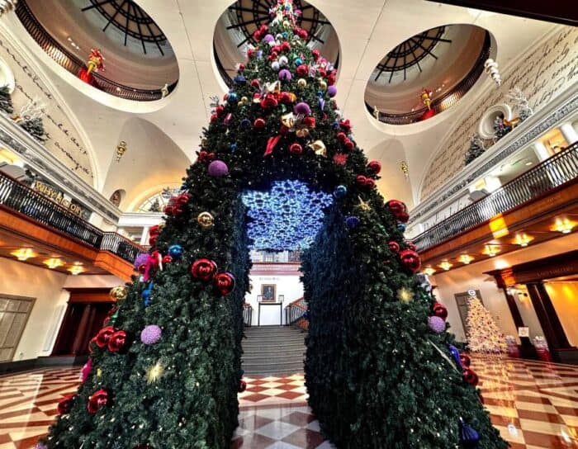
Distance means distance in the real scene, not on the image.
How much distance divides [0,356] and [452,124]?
16.3m

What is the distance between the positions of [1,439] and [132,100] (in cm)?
1033

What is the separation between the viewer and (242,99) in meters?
2.15

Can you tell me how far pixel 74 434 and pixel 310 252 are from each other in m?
2.47

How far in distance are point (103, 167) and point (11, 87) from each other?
3456 mm

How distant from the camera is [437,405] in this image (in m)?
1.18

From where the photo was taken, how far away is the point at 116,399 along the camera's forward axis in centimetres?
107

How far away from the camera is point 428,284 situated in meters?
1.53

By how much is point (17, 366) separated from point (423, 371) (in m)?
9.88

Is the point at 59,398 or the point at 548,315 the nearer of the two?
the point at 59,398

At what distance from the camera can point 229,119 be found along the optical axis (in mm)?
2088

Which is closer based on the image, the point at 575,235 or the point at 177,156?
the point at 575,235

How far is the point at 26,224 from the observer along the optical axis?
502cm

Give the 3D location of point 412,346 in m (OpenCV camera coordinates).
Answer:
(0.68, 0.67, 1.31)

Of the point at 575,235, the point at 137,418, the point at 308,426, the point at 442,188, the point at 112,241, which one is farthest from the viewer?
the point at 442,188

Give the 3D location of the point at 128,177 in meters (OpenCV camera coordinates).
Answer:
(-7.18, -2.12, 10.65)

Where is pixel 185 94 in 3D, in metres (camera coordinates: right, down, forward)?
(-3.77, -4.73, 8.66)

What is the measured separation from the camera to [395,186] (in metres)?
12.3

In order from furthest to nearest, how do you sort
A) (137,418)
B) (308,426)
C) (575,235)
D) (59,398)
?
(575,235), (59,398), (308,426), (137,418)

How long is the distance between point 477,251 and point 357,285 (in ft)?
23.6

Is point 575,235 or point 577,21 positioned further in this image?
point 575,235

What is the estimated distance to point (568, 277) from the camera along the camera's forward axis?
616 centimetres

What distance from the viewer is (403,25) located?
7.41 metres
